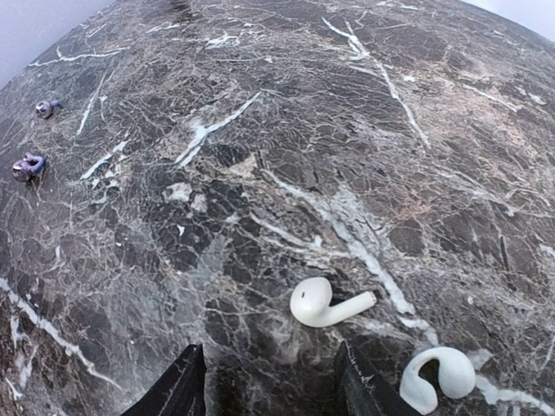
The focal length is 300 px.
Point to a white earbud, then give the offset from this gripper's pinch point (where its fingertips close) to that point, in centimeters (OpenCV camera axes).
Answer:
(325, 303), offset (1.9, -1.9, 0.5)

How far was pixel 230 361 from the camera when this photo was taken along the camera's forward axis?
10.2 cm

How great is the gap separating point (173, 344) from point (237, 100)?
5.65 inches

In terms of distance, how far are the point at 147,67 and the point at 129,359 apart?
22.9 centimetres

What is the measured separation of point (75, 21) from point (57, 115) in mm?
400

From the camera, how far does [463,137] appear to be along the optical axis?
139mm

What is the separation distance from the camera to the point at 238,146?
0.157 m

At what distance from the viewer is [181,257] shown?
0.128 meters

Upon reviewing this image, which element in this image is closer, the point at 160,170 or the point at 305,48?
the point at 160,170

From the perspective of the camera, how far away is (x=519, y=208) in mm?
113

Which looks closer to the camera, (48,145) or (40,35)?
(48,145)

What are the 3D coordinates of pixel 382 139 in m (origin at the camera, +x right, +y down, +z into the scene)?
(0.060, -0.036, 0.145)

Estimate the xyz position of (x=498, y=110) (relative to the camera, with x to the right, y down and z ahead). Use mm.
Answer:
(149, -64, 146)

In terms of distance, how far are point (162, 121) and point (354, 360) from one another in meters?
0.172

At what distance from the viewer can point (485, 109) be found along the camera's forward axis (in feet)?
0.486

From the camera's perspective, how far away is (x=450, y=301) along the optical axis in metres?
0.100

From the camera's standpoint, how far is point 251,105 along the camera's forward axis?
17.4cm

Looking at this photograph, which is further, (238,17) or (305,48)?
(238,17)
